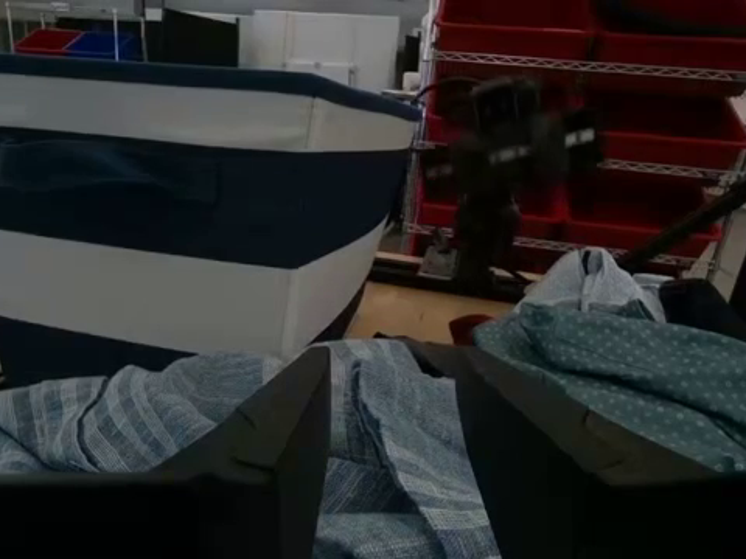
For the TCP to aim directly at the cloth at 97,424, the required in-plane correction is 13 centimetres to the left and 8 centimetres down.
Along where the gripper points, the separation between its tips and the cloth at 97,424 is 10 centimetres.
